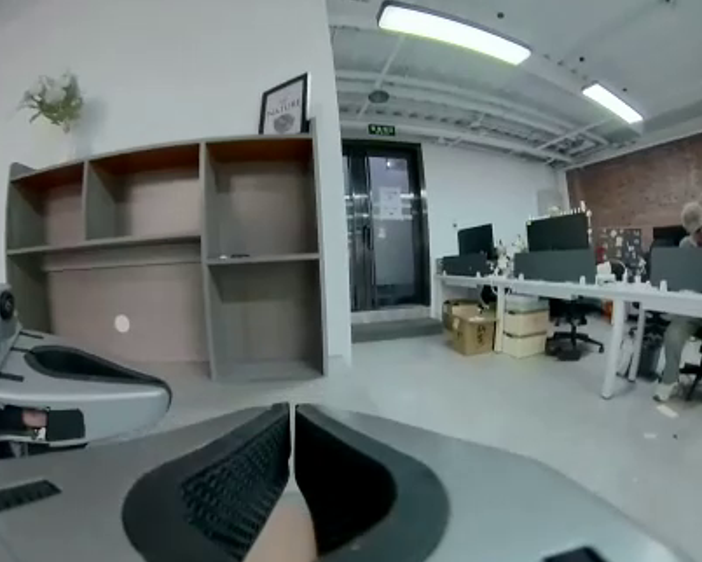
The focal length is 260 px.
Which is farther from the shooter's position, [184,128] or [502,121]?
[502,121]

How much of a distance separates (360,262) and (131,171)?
10.431ft

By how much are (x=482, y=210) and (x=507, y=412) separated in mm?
3265

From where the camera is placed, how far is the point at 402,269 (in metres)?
3.807

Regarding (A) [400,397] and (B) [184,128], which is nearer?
(B) [184,128]

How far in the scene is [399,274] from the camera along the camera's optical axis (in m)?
3.802

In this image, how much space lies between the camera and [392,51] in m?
2.161

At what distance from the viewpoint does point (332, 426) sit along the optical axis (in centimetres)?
8.6

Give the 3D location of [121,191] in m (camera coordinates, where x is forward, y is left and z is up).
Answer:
(0.503, 0.595, 0.243)

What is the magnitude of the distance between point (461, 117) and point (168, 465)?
4.406m

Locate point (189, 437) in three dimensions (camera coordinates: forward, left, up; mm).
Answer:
(68, 50, -52)

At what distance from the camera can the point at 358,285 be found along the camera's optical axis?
365.4cm

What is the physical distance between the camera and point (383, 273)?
3.733 metres

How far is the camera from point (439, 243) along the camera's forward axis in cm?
378.2

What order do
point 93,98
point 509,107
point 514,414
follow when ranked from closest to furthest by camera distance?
point 93,98 → point 514,414 → point 509,107

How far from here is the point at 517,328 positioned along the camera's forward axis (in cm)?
256.9

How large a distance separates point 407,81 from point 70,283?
12.147 ft

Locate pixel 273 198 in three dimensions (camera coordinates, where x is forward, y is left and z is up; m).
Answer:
(0.629, 0.193, 0.214)

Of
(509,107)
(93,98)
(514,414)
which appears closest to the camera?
(93,98)

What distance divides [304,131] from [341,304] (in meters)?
0.454

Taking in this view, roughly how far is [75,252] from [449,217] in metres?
4.053

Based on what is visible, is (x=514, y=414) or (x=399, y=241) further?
(x=399, y=241)

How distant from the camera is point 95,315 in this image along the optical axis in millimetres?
520
